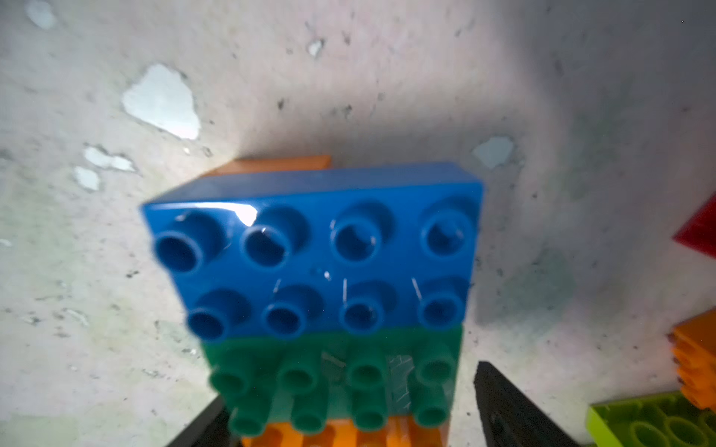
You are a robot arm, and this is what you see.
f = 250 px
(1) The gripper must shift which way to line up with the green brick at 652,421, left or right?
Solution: Right for the green brick at 652,421.
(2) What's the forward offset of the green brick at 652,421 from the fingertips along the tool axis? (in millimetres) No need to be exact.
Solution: The green brick at 652,421 is 14mm ahead.
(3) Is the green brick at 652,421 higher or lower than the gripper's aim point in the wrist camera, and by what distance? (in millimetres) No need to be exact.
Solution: Around 54mm down, I think.
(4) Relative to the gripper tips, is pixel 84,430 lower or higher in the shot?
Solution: In the shot, pixel 84,430 appears lower than the gripper tips.
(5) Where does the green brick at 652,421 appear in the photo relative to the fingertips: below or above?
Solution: The green brick at 652,421 appears below the fingertips in the photo.
